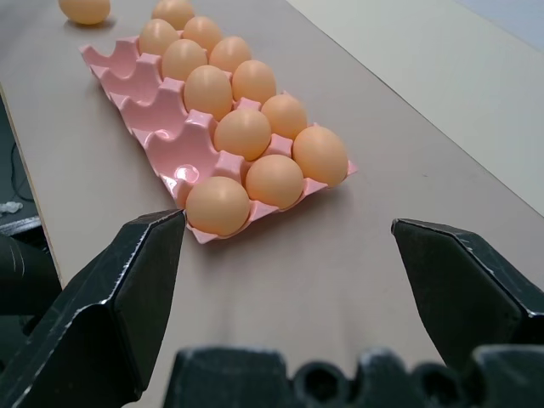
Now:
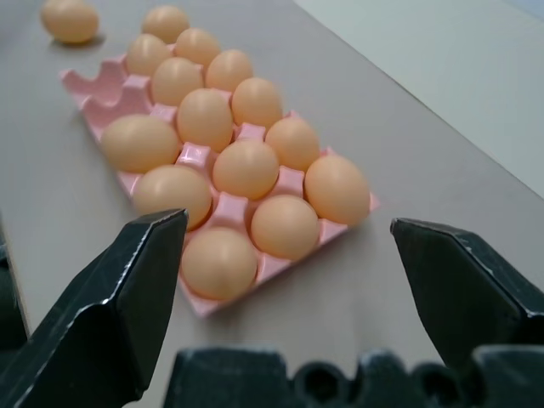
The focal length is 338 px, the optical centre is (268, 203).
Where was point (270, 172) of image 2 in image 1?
[264, 136]
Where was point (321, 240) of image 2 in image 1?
[305, 194]
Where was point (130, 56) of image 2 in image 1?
[142, 37]
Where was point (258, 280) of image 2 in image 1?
[251, 220]
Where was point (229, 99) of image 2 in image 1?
[230, 77]
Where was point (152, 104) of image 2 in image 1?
[162, 78]
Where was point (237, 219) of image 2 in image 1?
[234, 171]
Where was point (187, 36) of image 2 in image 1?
[194, 22]
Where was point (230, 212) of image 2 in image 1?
[229, 165]
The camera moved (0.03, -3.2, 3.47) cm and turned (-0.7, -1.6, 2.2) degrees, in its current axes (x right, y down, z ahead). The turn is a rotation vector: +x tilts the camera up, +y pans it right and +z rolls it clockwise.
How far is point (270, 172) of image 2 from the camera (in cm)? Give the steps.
Same point in image 1: (264, 136)
Lens distortion: small
With the camera's turn undone = (264, 136) rotated by (0.7, 1.6, -2.2) degrees = (271, 132)
Parallax in y = 132 - 172 = -40 px
Pixels from centre = 132 - 203 = -71 px
Depth = (focal length * move down - pixels from centre * move ahead) / parallax = (338 * (-3.2) - (-71) * 3.47) / (-40) = (-1081.6 - (-246.37)) / (-40) = -835.23 / (-40) = 20.9 cm
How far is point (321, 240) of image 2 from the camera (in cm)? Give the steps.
Same point in image 1: (305, 194)
Lens distortion: small
With the camera's turn undone = (305, 194) rotated by (0.7, 1.6, -2.2) degrees = (314, 188)
Parallax in y = 188 - 240 = -52 px
Pixels from centre = 188 - 203 = -15 px
Depth = (focal length * move down - pixels from centre * move ahead) / parallax = (338 * (-3.2) - (-15) * 3.47) / (-52) = (-1081.6 - (-52.05)) / (-52) = -1029.55 / (-52) = 19.8 cm
